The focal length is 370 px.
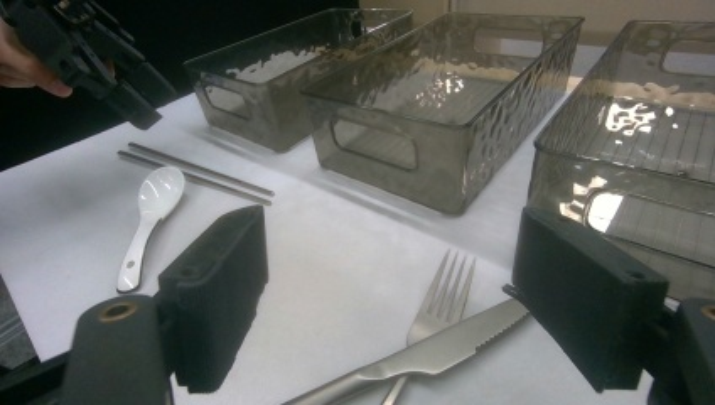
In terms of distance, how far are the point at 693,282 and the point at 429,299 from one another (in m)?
0.134

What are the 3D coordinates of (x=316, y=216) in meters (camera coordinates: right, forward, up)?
(-0.033, 0.299, -0.012)

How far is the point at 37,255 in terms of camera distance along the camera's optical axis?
0.307 metres

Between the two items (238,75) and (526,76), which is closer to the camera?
(526,76)

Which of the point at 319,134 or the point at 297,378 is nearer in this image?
the point at 297,378

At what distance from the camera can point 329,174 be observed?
34.3 centimetres

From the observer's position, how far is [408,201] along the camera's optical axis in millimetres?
297

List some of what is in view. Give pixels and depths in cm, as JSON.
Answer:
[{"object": "fork", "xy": [439, 307], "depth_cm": 21.9}]

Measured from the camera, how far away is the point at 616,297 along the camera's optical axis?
6.2 cm

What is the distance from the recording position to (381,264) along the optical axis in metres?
0.252

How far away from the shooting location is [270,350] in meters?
0.211

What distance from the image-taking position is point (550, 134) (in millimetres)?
221

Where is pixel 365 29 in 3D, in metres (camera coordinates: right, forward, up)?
(0.012, 0.553, 0.261)

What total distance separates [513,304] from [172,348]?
191 millimetres

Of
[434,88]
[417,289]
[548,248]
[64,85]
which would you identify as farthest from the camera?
[434,88]

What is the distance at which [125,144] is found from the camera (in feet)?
1.478

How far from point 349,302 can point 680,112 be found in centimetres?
36.6

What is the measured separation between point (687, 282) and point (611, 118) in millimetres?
221
